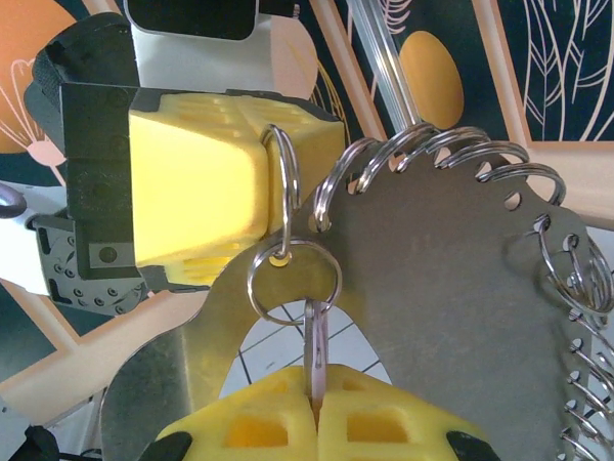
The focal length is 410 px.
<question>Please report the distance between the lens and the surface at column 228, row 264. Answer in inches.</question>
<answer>3.4 inches or so.</answer>
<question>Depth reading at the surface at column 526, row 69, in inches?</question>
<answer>21.3 inches.</answer>
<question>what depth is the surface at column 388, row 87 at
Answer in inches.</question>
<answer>About 31.4 inches from the camera.</answer>
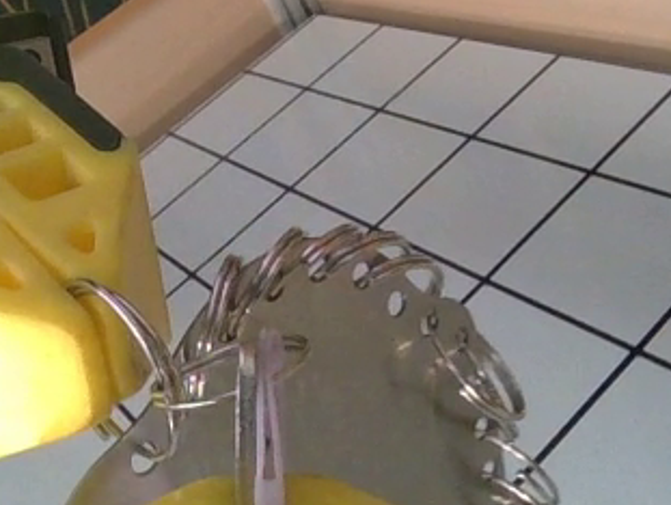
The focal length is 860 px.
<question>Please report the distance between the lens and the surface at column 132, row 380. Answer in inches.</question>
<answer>4.0 inches or so.</answer>
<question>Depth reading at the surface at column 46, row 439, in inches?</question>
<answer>4.0 inches.</answer>
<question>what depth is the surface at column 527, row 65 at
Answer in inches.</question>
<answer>About 25.5 inches from the camera.</answer>
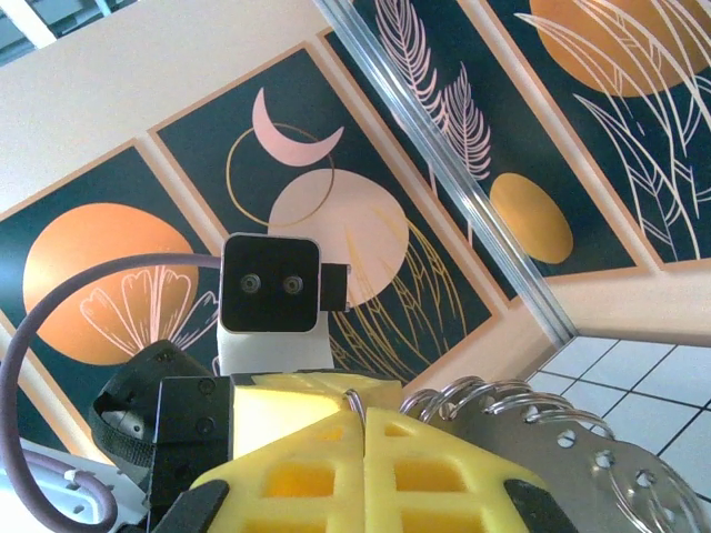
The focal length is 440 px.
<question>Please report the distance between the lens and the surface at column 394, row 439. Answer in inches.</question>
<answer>3.0 inches or so.</answer>
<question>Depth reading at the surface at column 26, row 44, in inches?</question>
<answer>93.2 inches.</answer>
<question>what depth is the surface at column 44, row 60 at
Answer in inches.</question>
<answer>About 27.7 inches from the camera.</answer>
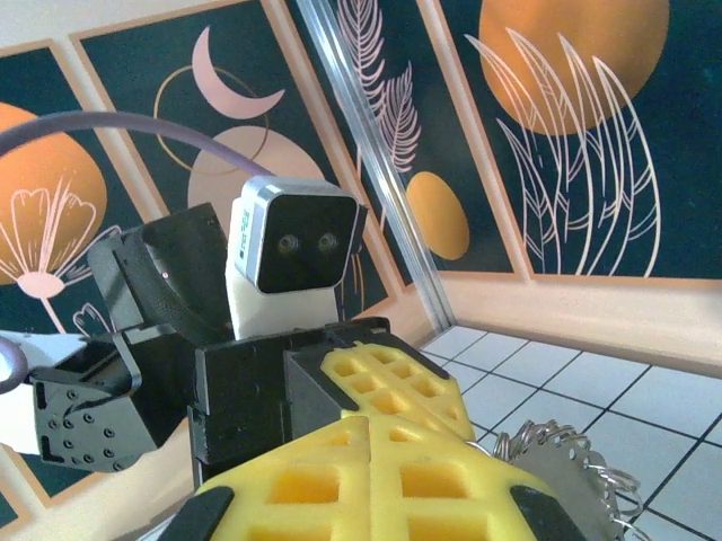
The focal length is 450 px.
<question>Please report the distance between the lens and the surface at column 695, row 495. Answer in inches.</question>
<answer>15.3 inches or so.</answer>
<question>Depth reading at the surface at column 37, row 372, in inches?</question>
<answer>9.9 inches.</answer>
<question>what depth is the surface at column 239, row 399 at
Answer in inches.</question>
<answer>About 6.6 inches from the camera.</answer>
